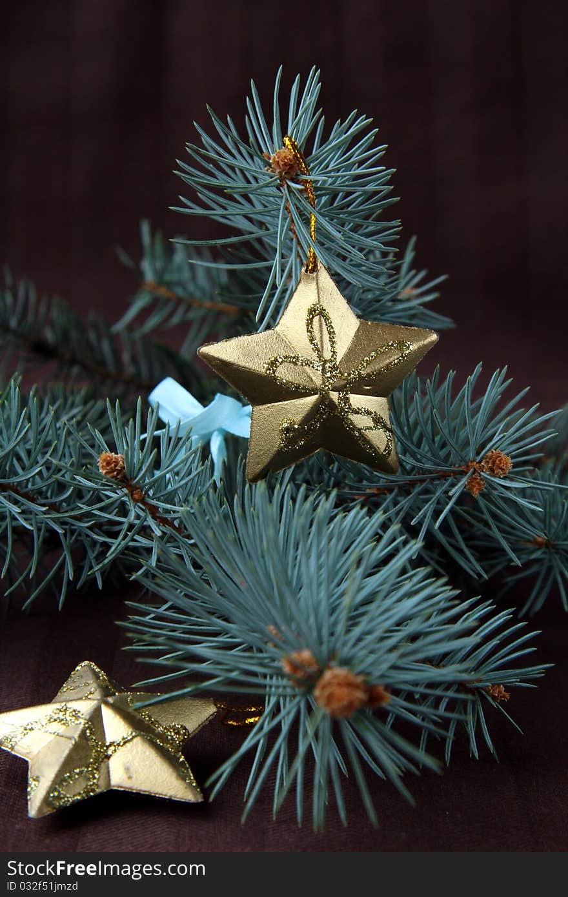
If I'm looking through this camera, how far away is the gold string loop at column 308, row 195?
It's roughly 35.3 centimetres from the lens.
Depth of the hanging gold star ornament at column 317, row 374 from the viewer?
35.1 centimetres.
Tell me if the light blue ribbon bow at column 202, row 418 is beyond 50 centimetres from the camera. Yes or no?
no
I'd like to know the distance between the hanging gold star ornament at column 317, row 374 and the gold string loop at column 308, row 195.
approx 4.8 centimetres
